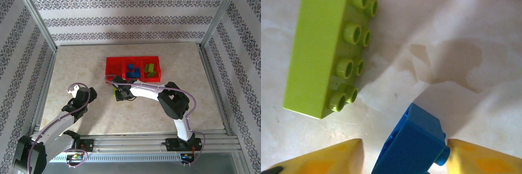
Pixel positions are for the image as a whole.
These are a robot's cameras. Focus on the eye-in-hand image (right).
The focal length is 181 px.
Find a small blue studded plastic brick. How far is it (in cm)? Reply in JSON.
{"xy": [410, 150], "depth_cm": 7.6}
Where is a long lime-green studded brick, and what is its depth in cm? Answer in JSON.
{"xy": [321, 41], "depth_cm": 7.3}
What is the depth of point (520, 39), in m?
0.095
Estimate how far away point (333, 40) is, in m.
0.072
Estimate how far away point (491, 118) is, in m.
0.101
